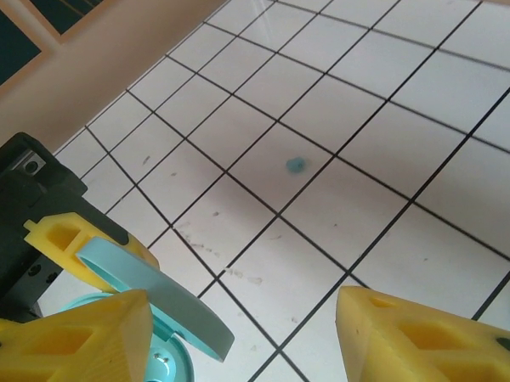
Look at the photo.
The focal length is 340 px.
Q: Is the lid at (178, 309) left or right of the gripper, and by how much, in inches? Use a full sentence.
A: The side offset from the fingertips to the lid at (178, 309) works out to 0.7 in to the left.
